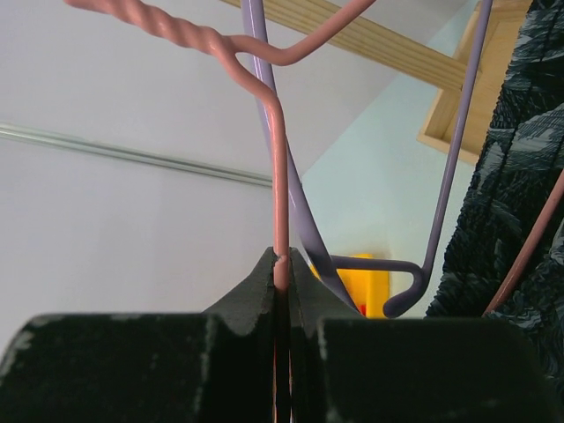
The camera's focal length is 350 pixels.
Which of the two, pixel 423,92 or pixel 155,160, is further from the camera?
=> pixel 155,160
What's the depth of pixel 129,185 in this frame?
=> 0.970 m
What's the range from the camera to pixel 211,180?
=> 1.082 m
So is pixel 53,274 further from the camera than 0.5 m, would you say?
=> yes
